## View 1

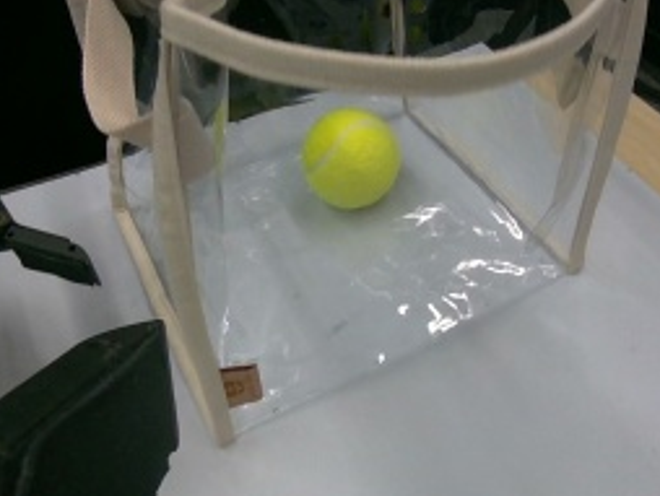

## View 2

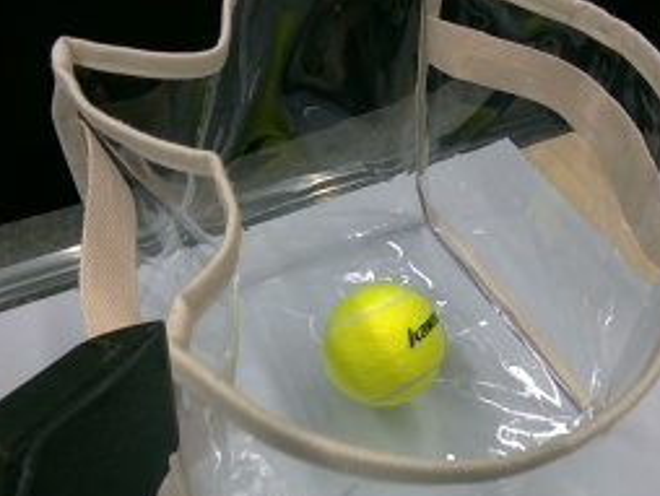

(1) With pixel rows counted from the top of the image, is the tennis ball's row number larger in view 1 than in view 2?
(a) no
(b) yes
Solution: a
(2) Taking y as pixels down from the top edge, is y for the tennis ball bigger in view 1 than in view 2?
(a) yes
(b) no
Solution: b
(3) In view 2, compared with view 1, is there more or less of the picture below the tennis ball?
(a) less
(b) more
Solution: a
